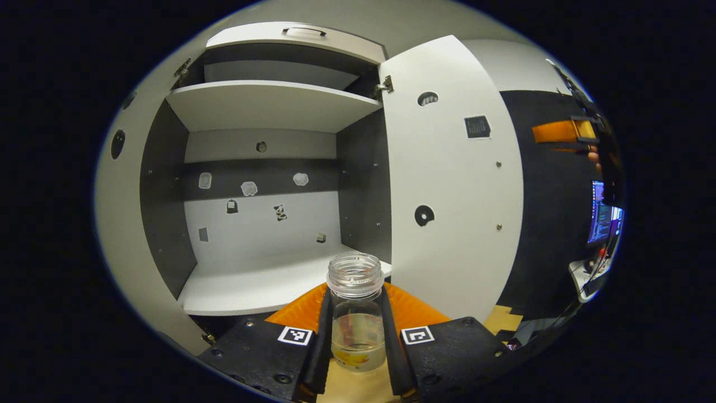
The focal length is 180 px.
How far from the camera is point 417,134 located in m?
0.281

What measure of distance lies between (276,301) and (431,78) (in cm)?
52.7

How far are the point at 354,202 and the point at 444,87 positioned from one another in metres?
0.387

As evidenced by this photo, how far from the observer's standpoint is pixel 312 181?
52.7 cm

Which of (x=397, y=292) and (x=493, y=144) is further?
(x=493, y=144)

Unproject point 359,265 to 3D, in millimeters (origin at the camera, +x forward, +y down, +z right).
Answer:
(124, 51, 2)

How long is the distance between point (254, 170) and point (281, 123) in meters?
0.167

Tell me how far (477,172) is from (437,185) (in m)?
0.073

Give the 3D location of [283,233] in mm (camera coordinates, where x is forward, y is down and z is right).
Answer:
(488, 99, -216)

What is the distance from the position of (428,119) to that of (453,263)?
0.272m

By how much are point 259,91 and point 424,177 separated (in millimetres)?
354

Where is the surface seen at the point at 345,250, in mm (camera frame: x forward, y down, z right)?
(516, 157, -32)

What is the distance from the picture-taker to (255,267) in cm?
37.8

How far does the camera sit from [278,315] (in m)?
0.079

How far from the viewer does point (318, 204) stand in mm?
542

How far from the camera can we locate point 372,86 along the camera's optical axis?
0.368 meters

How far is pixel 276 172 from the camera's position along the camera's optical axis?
1.523ft

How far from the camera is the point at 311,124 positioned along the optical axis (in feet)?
1.494

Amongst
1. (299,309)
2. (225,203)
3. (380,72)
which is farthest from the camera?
(225,203)

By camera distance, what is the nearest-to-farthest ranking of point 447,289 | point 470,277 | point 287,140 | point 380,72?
point 470,277
point 447,289
point 380,72
point 287,140

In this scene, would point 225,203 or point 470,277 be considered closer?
point 470,277

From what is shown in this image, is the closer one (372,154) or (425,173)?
(425,173)

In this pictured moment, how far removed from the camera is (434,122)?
0.247m
